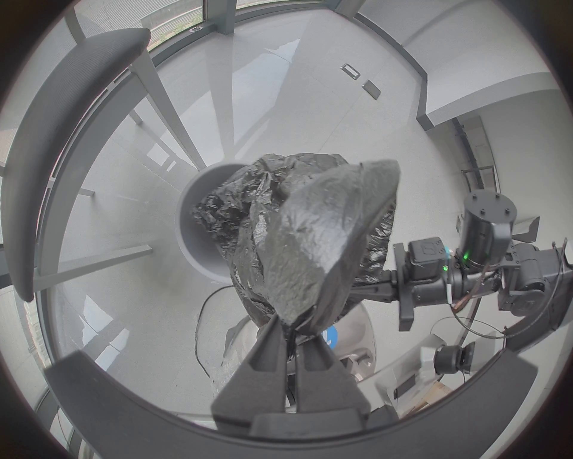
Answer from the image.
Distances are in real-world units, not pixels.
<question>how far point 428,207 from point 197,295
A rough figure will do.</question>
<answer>1360 millimetres</answer>
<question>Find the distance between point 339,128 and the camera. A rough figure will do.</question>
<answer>599 millimetres</answer>
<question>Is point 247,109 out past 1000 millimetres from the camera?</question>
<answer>no</answer>
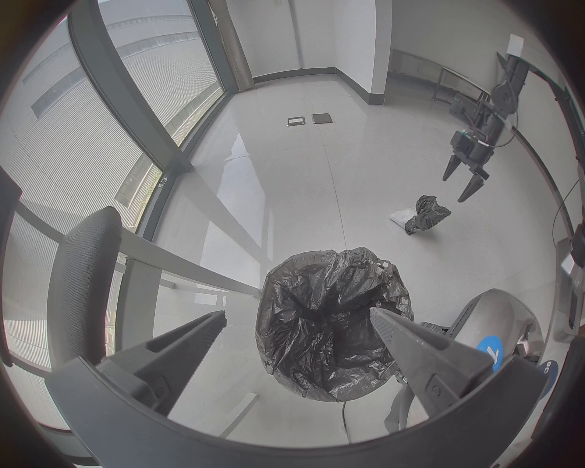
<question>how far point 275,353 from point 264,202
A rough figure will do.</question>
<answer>535 millimetres</answer>
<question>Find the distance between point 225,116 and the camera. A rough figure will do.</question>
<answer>1130 millimetres</answer>
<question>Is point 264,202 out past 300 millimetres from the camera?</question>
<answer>yes</answer>
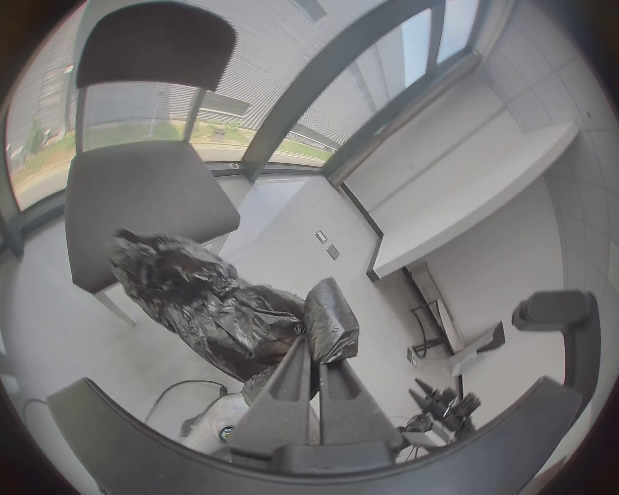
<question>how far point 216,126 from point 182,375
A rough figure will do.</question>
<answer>1199 millimetres</answer>
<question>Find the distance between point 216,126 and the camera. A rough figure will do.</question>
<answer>741 millimetres</answer>
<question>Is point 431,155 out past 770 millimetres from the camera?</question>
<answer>yes</answer>
